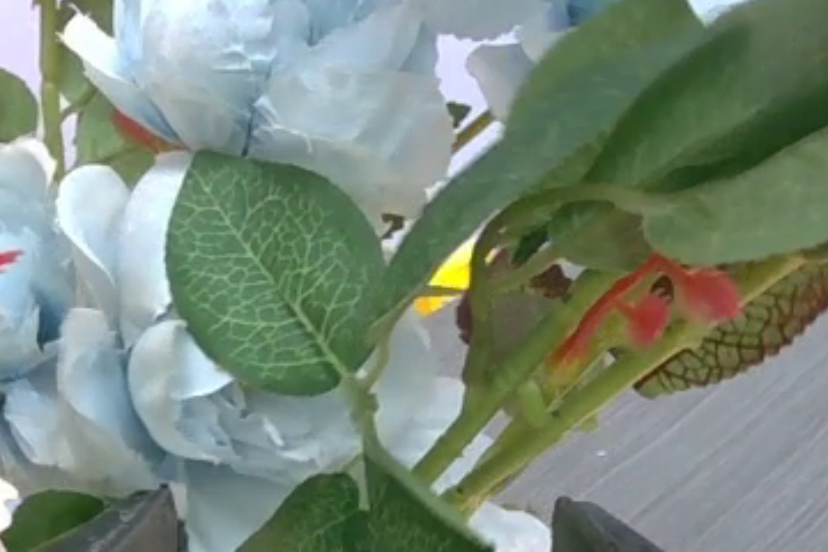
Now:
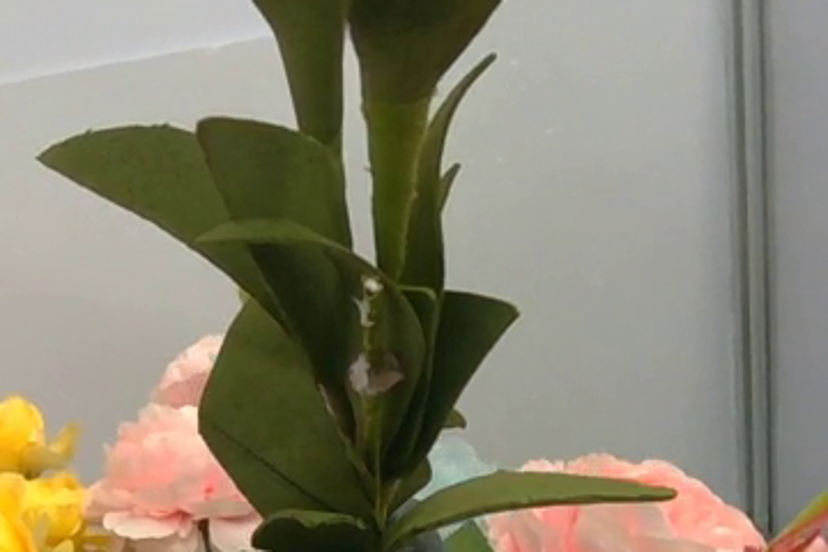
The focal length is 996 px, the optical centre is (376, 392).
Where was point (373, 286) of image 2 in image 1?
moved
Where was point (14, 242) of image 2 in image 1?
out of view
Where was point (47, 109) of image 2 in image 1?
out of view
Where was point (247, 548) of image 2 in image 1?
out of view
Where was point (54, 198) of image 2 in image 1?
out of view
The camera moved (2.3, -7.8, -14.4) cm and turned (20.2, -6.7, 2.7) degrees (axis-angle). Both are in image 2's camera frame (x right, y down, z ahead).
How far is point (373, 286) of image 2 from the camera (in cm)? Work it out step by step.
Match in image 1: it moved, so can't triangulate
Depth by eye ≈ 10.1 cm
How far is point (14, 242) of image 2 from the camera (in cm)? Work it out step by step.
Match in image 1: out of view, so can't triangulate
Depth by eye ≈ 57.7 cm
